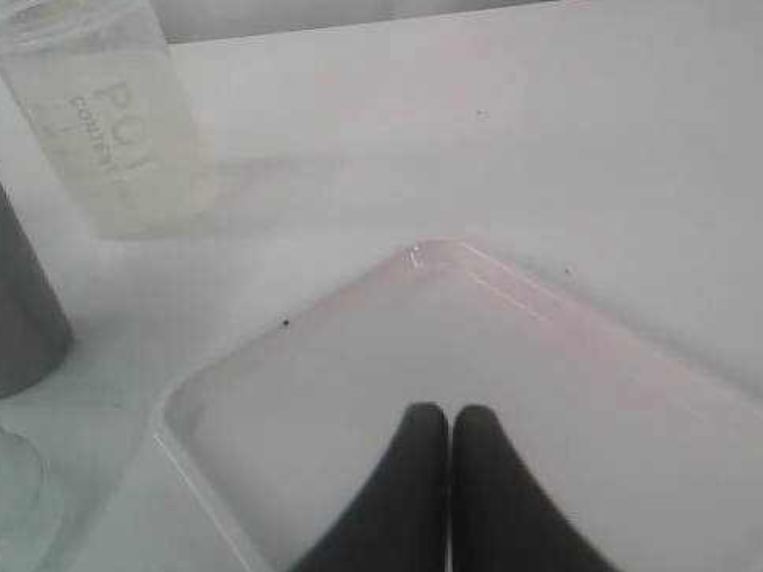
| the white tray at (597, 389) left/right of gripper | right |
| depth reading for the white tray | 33.0 cm |
